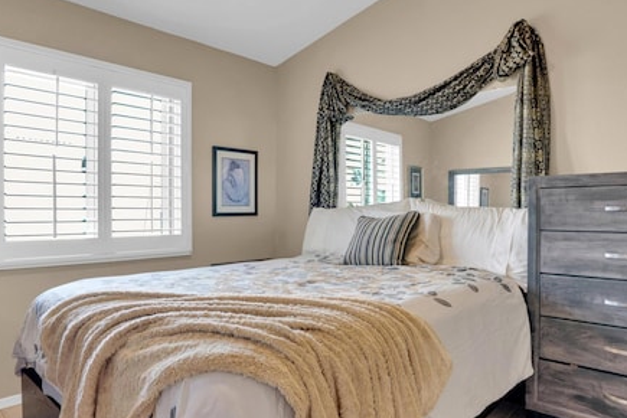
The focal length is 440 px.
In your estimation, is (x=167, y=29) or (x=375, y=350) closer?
(x=375, y=350)

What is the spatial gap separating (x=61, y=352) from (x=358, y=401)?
0.95 m

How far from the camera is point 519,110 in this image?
8.37 feet

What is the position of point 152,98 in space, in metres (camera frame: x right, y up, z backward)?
(-1.18, 0.80, -3.20)

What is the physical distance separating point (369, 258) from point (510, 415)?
1.15m

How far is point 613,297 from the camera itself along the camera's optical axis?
1939mm

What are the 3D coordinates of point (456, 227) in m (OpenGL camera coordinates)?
(0.84, -0.11, -2.60)

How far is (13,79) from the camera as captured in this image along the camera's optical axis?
2.57 meters

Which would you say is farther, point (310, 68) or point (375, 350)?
point (310, 68)

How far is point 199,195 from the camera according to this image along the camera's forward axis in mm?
3493

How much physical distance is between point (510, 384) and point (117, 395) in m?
1.69

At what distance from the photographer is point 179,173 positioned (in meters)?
3.34

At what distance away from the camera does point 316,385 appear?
102cm

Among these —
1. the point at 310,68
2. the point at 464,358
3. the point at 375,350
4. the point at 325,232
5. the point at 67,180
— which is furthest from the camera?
the point at 310,68

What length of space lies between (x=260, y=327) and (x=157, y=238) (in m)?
2.31

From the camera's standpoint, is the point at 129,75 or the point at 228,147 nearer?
the point at 129,75

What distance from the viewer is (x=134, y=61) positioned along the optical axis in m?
3.12

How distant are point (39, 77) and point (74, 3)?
560 millimetres

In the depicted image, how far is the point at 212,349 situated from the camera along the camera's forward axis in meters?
1.01

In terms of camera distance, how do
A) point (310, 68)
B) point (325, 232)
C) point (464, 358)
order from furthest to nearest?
1. point (310, 68)
2. point (325, 232)
3. point (464, 358)

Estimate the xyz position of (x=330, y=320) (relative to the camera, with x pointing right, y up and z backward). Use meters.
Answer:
(0.05, -0.32, -1.27)

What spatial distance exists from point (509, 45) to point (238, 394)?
2532 mm

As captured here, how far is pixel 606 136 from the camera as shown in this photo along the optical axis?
2355mm
